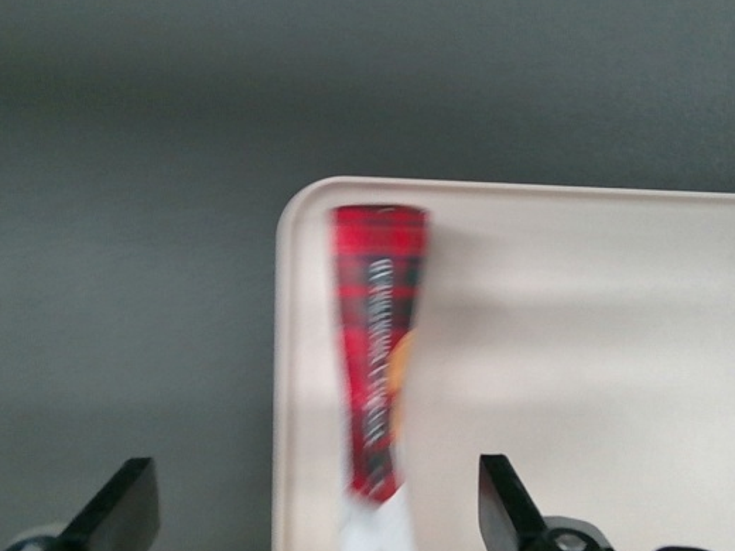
is the camera less than 200 mm away from the surface at x=239, y=342
no
Can the camera see the tray right now?
yes
What's the range from the camera to the surface at x=713, y=182? Reply in plain English.
The depth is 346 mm.
